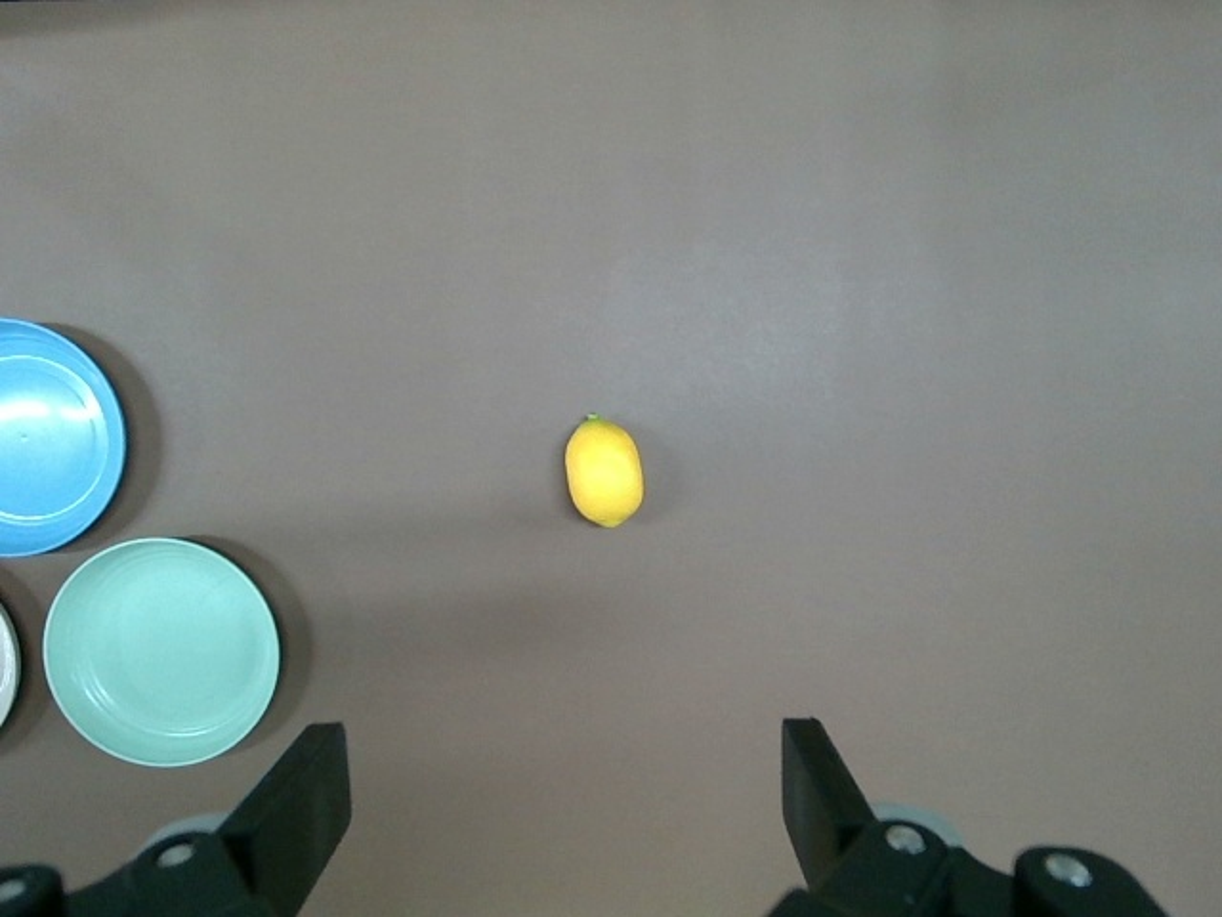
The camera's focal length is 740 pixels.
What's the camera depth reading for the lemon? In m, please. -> 0.579
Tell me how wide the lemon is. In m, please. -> 0.059
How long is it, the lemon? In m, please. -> 0.086
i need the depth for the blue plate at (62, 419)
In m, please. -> 0.622
